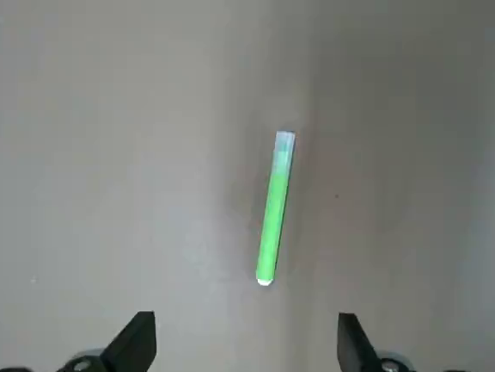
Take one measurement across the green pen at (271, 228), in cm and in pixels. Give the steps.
True size ≈ 13.3 cm
Edge pixels: (263, 285), (286, 131)
Size in the image = √((286 − 263)² + (285 − 131)²) = 156 px
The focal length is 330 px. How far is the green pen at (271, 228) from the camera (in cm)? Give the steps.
Depth = focal length × true size ÷ size in the image = 330 × 13.3 ÷ 156 = 28.1 cm
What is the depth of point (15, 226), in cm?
29.7
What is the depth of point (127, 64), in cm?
26.6
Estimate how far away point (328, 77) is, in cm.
26.2
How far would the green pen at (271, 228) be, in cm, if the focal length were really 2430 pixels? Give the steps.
Depth = focal length × true size ÷ size in the image = 2430 × 13.3 ÷ 156 = 207.2 cm
